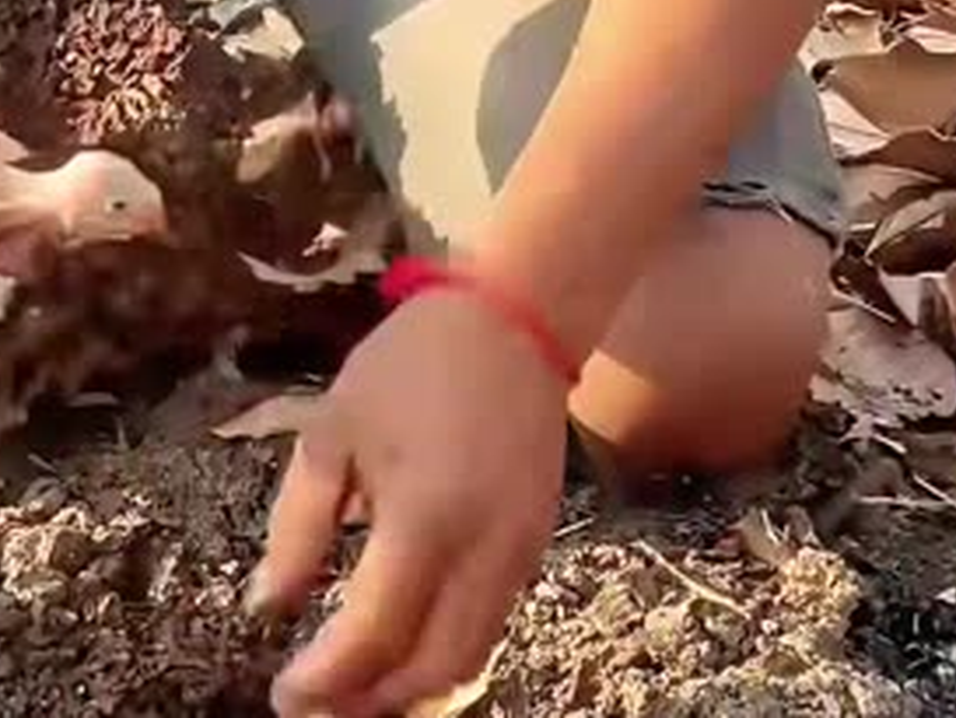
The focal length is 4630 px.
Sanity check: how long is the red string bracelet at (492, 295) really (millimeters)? 62 mm
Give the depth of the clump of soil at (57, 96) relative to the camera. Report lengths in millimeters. 1615 mm
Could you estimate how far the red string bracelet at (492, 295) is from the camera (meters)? 1.357 m
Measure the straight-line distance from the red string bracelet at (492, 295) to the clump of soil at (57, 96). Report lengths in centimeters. 29.9 cm
